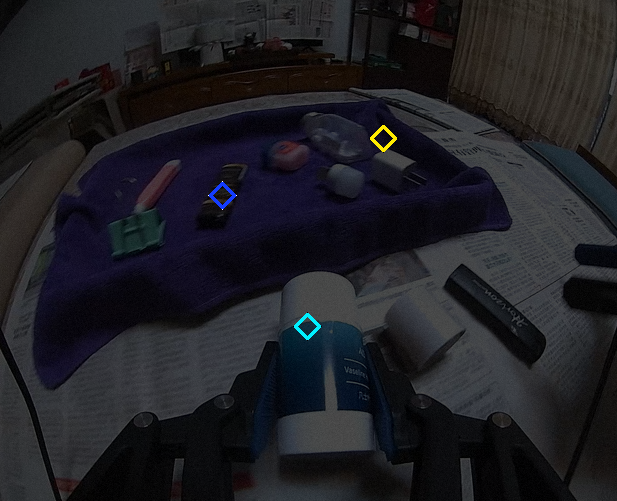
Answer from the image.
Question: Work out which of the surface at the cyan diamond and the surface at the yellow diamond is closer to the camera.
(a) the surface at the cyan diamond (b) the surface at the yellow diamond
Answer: a

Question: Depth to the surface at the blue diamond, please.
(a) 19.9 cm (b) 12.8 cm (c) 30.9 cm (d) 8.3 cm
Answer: a

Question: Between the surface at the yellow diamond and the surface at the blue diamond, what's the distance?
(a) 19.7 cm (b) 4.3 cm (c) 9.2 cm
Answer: a

